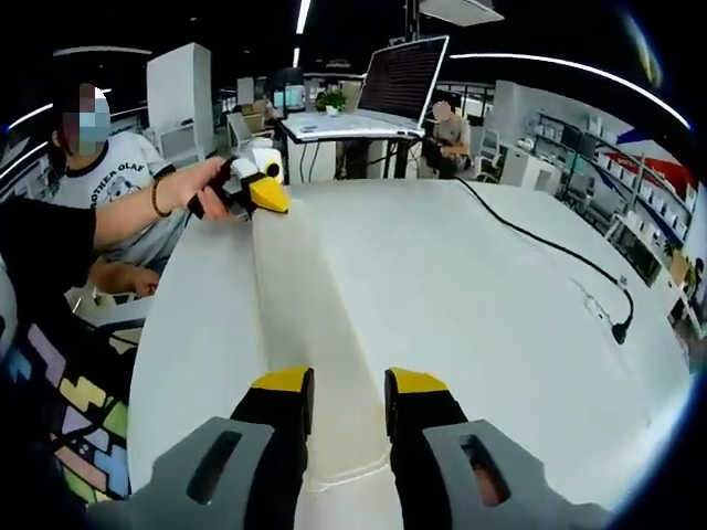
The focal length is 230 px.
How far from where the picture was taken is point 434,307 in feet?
0.701

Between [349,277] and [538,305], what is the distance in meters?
0.237

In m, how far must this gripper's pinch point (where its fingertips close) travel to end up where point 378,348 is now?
0.053

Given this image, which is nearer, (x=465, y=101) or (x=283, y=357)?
(x=283, y=357)

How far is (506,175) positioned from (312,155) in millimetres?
2628

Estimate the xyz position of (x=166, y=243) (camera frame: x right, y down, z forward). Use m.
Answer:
(-0.485, -0.055, 0.470)

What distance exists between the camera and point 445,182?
1.700 ft

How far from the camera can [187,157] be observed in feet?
5.648

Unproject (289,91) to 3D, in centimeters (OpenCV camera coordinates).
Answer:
(-95.6, -273.6, 283.4)

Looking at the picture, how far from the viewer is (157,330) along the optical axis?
0.163m

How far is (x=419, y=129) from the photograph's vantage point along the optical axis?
0.389 metres

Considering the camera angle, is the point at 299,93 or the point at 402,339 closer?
the point at 402,339

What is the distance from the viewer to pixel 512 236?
33.9cm

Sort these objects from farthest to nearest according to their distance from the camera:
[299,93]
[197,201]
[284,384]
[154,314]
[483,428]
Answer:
[299,93] → [197,201] → [154,314] → [284,384] → [483,428]

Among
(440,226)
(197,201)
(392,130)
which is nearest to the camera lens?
(197,201)

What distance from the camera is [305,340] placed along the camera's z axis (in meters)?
0.141

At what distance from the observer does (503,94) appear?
3.236 metres

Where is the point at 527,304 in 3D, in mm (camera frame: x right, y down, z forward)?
(212, 48, 218)

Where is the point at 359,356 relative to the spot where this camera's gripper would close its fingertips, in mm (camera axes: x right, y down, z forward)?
(-6, 2, 9)

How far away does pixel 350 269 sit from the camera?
0.250 meters

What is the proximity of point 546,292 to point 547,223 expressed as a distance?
314mm

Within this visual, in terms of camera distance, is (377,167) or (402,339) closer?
(402,339)

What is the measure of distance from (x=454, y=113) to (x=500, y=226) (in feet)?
6.694

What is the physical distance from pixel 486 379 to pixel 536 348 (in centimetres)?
8.0

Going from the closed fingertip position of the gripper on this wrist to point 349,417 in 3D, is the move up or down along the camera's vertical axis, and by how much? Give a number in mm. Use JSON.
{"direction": "down", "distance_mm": 27}

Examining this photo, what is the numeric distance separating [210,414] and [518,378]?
25.2 centimetres

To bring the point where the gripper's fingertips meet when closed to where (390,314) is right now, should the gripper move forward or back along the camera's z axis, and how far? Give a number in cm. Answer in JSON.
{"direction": "forward", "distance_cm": 7.8}
